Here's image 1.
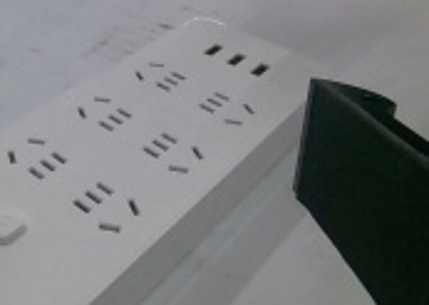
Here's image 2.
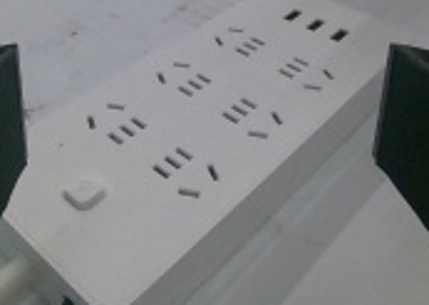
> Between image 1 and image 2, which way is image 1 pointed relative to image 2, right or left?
right
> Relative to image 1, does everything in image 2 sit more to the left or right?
right
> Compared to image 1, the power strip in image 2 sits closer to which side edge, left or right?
right
